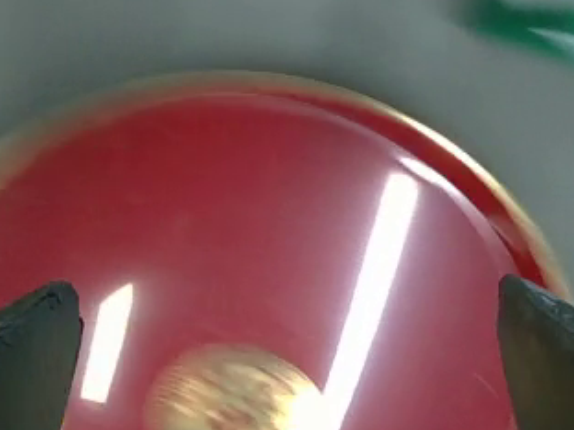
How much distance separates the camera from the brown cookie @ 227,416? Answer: About 0.318 m from the camera.
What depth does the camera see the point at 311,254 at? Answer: About 0.307 m from the camera.
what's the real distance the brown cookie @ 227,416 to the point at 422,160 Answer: It's about 0.140 m.
